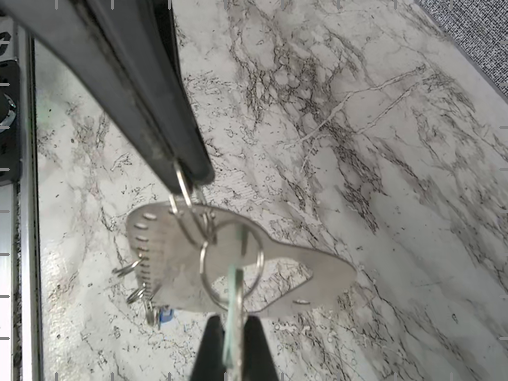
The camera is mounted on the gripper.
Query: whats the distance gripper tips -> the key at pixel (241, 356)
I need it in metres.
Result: 0.017m.
